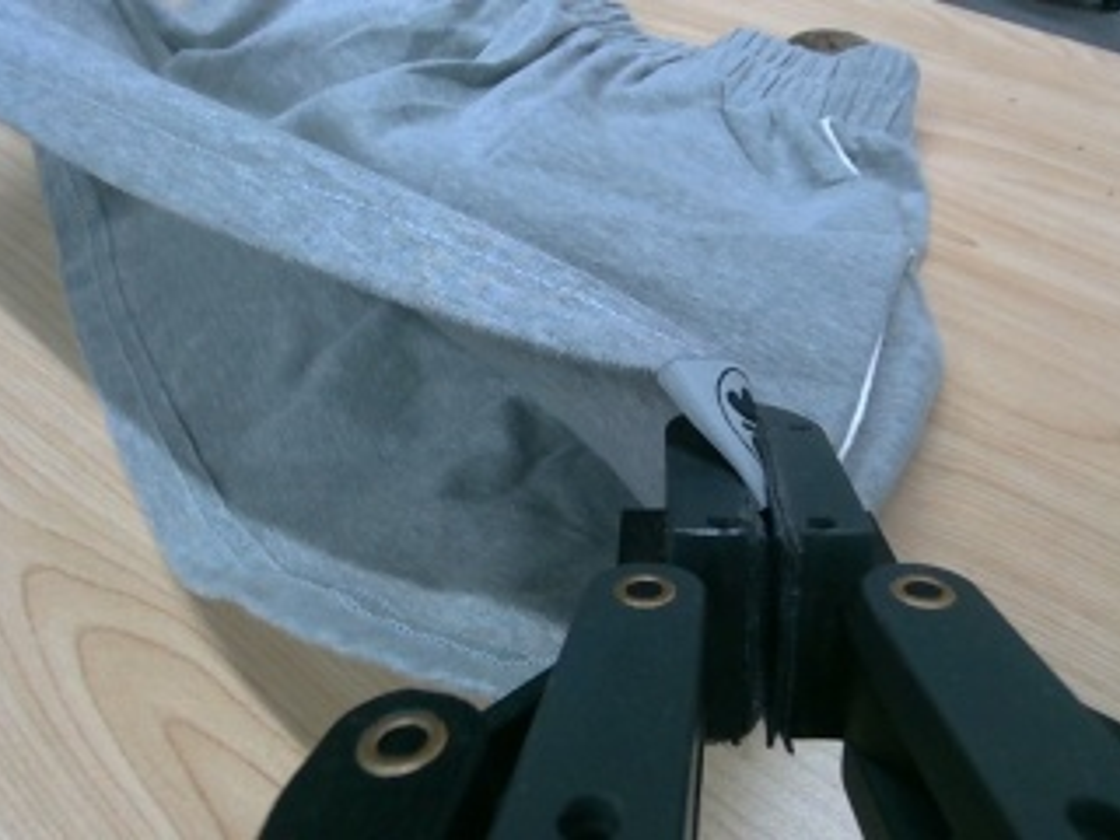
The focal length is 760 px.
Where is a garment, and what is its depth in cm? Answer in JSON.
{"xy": [334, 302], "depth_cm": 25.2}
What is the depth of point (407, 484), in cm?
21.6
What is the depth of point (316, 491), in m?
0.218
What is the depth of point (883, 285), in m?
0.260
